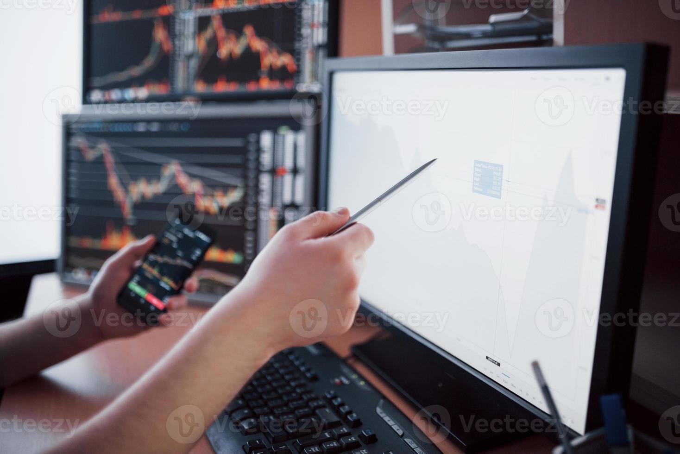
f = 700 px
From the lens, point (557,132) is about 58 centimeters away.
Of the second monitor near (185,183) and the computer monitor near (505,208), the more remote from the camera is the second monitor.
Looking through the camera, point (217,266) is about 107 centimeters away.
